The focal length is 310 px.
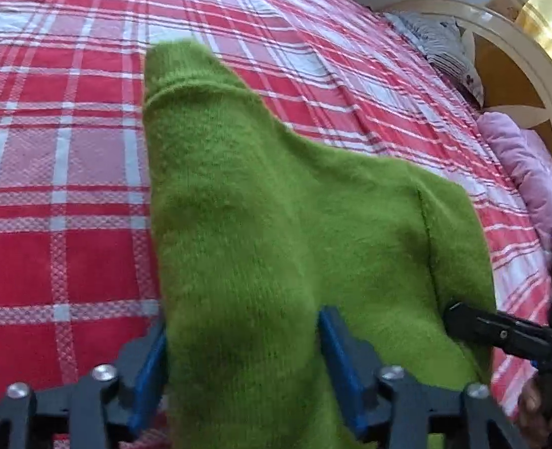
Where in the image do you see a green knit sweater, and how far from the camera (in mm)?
[281,219], 122 mm

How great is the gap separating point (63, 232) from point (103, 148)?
2.10 inches

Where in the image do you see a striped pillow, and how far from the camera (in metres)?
[438,37], 1.071 metres

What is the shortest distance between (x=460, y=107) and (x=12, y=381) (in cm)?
113.1

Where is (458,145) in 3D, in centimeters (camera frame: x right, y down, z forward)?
(35.2, -15.1, 50.5)

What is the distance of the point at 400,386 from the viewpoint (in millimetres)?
70

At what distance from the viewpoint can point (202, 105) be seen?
124mm

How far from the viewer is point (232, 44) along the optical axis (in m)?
0.272

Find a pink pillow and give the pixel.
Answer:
(523,164)

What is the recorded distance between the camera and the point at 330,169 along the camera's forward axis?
179 millimetres

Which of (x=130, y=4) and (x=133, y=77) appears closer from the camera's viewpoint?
(x=133, y=77)

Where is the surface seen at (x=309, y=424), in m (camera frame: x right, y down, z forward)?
(0.014, 0.072, 0.094)

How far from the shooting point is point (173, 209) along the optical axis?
108 millimetres

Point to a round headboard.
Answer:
[549,93]

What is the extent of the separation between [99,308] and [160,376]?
40mm

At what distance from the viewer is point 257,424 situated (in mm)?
85

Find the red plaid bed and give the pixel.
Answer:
(3, 194)

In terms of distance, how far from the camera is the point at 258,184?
120mm

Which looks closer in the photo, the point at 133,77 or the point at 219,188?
the point at 219,188

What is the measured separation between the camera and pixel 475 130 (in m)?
0.766

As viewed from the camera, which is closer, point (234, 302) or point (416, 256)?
point (234, 302)

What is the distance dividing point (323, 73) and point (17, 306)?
14.67 inches
